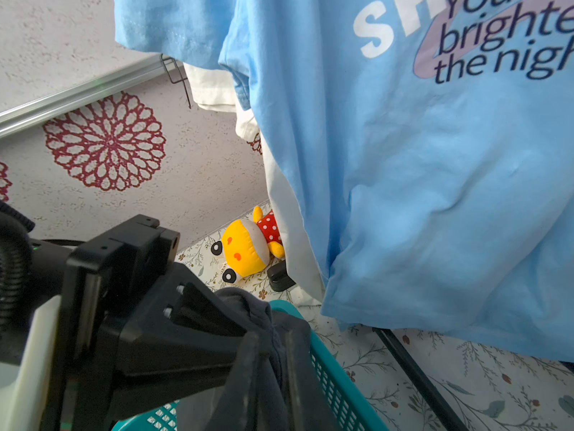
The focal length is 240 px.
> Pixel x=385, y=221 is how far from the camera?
29.2 cm.
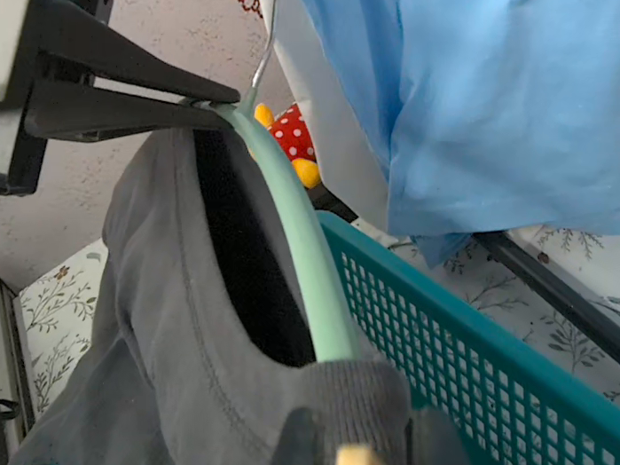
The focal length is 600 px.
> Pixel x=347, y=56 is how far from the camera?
41.3 cm.
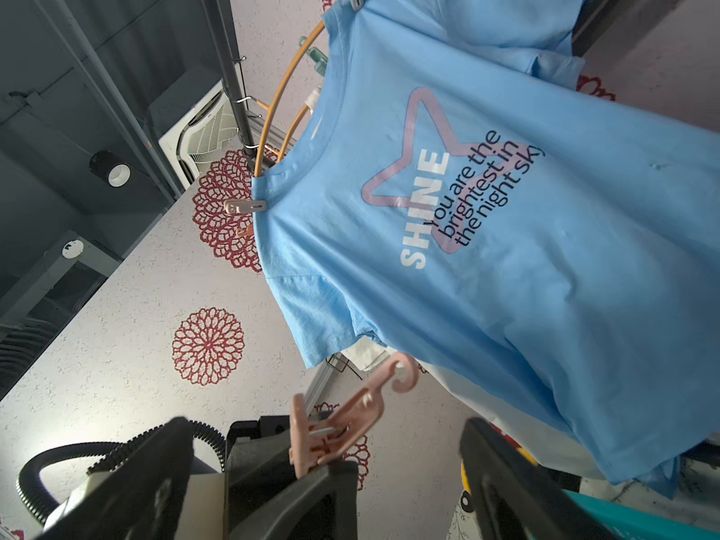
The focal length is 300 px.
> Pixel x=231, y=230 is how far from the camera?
78.0 cm.
